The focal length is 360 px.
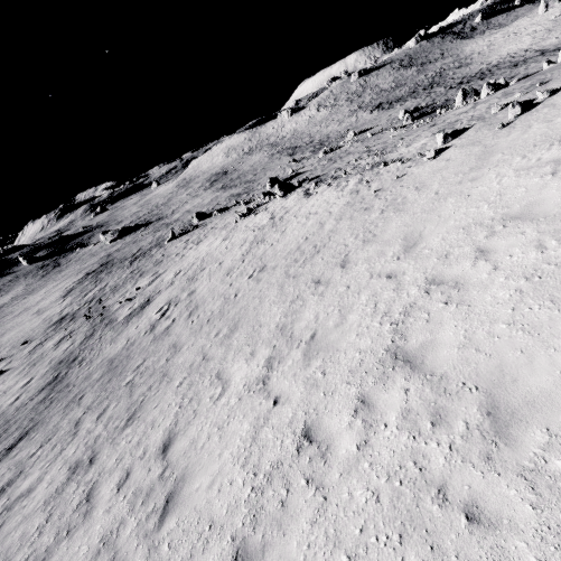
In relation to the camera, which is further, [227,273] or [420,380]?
[227,273]

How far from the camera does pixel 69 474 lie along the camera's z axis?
9140 mm

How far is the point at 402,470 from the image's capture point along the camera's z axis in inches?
190

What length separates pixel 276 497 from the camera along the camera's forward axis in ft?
18.2

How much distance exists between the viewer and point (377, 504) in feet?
15.2

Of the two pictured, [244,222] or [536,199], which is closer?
[536,199]

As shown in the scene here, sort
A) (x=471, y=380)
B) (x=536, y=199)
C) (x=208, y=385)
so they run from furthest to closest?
(x=208, y=385)
(x=536, y=199)
(x=471, y=380)

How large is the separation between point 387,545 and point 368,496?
652 millimetres

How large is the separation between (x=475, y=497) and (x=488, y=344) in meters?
2.44

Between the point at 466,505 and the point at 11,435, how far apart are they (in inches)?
624

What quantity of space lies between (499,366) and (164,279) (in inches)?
871

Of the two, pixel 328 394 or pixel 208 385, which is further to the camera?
pixel 208 385

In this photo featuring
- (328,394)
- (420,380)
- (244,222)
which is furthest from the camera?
(244,222)

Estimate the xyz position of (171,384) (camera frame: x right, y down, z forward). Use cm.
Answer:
(-337, 321, 1067)

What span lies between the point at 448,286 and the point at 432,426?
3.30 metres

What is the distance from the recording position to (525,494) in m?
3.91

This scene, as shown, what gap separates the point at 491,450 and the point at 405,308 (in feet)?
11.7

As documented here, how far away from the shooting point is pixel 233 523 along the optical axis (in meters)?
5.54

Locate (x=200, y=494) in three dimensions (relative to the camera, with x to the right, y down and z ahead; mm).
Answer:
(-1503, 4015, 6421)

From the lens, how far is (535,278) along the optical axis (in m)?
6.36

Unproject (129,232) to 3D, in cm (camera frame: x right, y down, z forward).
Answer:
(-3128, -982, 7242)

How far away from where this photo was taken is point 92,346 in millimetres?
18246

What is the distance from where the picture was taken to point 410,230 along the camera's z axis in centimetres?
1054
